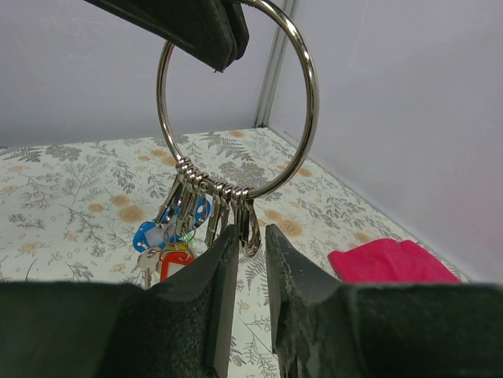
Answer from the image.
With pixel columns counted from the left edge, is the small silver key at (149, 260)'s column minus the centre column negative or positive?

negative

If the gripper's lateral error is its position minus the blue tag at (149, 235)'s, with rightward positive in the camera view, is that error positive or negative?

positive

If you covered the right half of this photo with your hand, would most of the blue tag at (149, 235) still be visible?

yes

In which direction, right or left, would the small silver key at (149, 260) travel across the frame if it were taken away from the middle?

left

